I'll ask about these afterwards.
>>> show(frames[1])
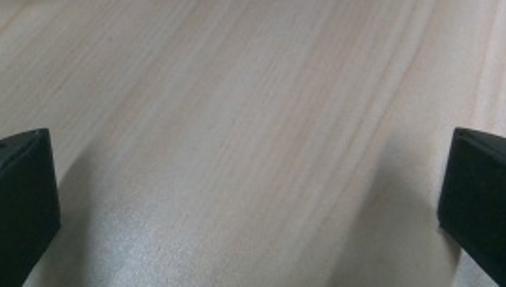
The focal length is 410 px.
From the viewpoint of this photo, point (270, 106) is twelve centimetres away.
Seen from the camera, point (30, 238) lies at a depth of seven centimetres.
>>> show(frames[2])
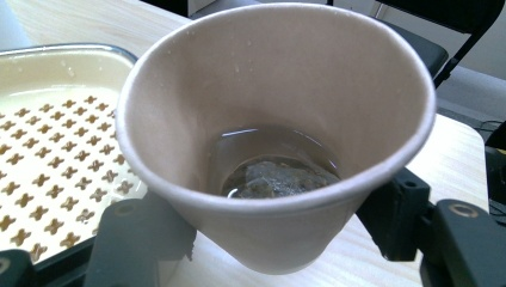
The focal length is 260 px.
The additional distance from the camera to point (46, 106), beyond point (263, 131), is three centimetres.
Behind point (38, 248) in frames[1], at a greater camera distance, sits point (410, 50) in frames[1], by five centimetres.
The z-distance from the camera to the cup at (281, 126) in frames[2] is thirteen centimetres.
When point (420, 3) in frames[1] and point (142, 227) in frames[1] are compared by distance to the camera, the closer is point (142, 227) in frames[1].
